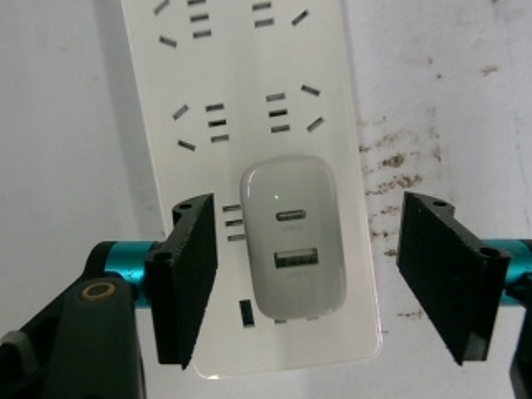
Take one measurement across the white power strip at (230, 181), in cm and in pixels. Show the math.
Real size ≈ 8.5 cm
Endpoints: (158, 190), (359, 166)
Apparent size = √((359 − 158)² + (190 − 166)²) = 202 px
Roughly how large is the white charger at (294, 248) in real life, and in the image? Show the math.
Real size ≈ 6.6 cm
Endpoints: (283, 156), (303, 316)
Apparent size = √((303 − 283)² + (316 − 156)²) = 161 px
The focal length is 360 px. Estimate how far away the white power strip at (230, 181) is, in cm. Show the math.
Distance from the camera = focal length × real size / apparent size = 360 × 8.5 / 202 = 15.1 cm
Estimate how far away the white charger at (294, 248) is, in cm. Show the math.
Distance from the camera = focal length × real size / apparent size = 360 × 6.6 / 161 = 14.8 cm
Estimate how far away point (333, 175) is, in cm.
14.9
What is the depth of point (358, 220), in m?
0.15
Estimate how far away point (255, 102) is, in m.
0.15
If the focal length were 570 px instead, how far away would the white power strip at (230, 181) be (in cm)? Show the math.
Distance from the camera = focal length × real size / apparent size = 570 × 8.5 / 202 = 24.0 cm
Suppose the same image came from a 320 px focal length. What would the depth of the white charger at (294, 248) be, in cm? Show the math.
Distance from the camera = focal length × real size / apparent size = 320 × 6.6 / 161 = 13.1 cm
